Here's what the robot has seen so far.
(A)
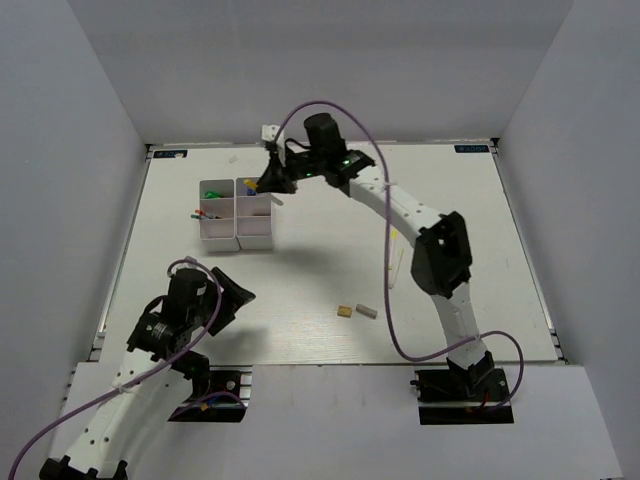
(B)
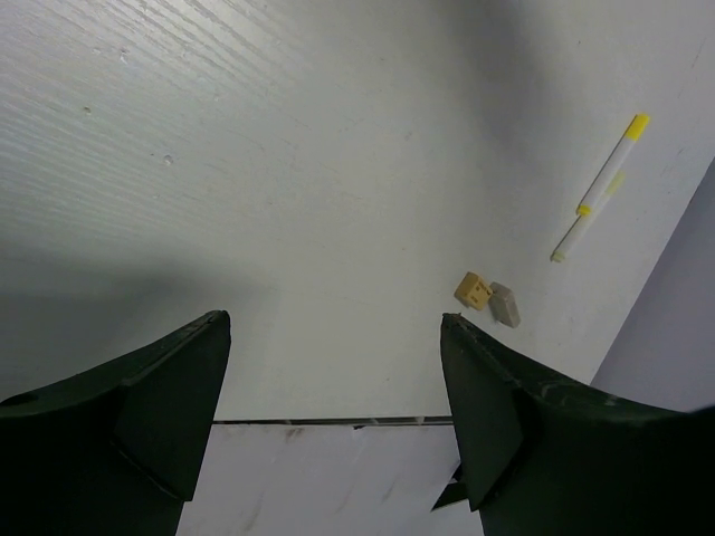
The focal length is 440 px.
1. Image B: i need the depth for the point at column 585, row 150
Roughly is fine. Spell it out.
Four hundred twelve millimetres.
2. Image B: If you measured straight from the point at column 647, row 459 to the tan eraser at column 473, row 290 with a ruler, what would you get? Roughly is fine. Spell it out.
Three hundred twenty millimetres.
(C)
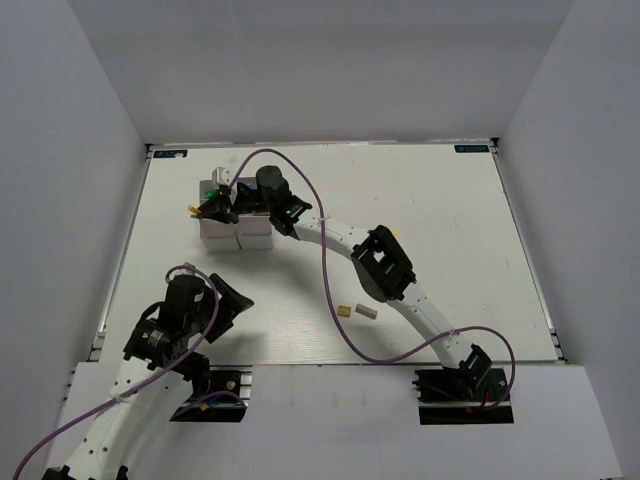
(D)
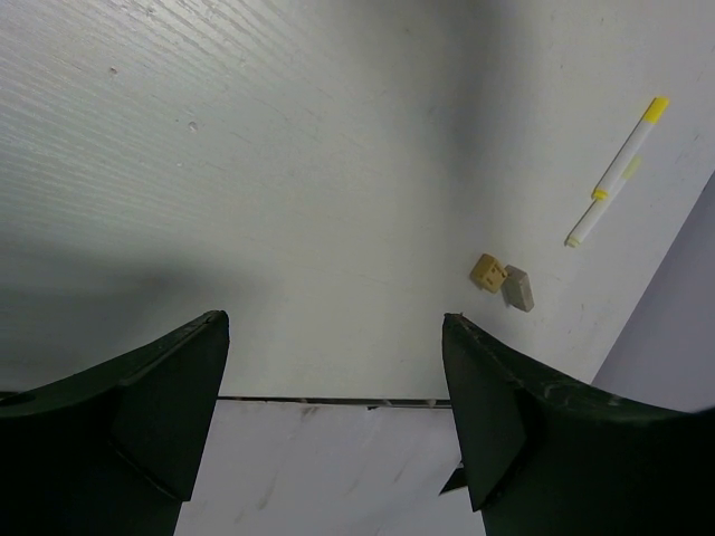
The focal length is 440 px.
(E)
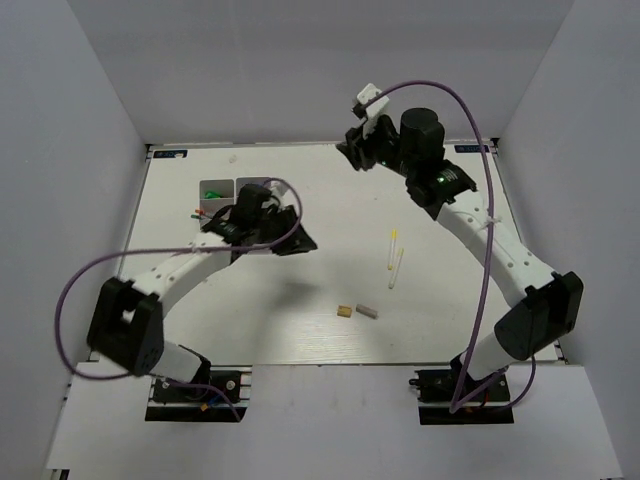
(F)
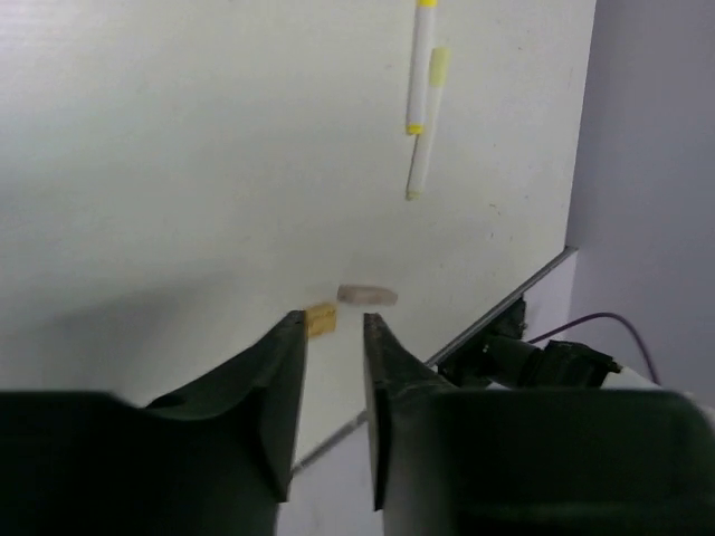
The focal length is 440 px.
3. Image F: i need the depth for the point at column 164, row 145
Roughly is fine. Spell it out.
Two hundred twenty-eight millimetres.
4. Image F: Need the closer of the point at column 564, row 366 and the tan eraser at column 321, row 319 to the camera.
The tan eraser at column 321, row 319.
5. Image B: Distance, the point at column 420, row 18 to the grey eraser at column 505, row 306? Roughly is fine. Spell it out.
Two hundred fifty-four millimetres.
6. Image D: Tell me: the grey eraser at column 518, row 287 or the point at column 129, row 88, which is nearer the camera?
The point at column 129, row 88.
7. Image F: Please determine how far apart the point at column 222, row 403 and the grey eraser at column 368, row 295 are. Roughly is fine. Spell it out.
Two hundred eighty-two millimetres.
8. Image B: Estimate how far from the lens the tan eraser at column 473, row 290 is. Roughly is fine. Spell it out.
Three hundred sixty-one millimetres.
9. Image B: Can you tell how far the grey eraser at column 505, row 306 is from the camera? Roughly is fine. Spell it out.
Three hundred ninety-seven millimetres.
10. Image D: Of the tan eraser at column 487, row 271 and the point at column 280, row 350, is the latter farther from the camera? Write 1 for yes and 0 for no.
0
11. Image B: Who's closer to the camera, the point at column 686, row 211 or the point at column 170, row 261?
The point at column 170, row 261.
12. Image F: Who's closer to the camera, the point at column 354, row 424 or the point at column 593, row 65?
The point at column 354, row 424.
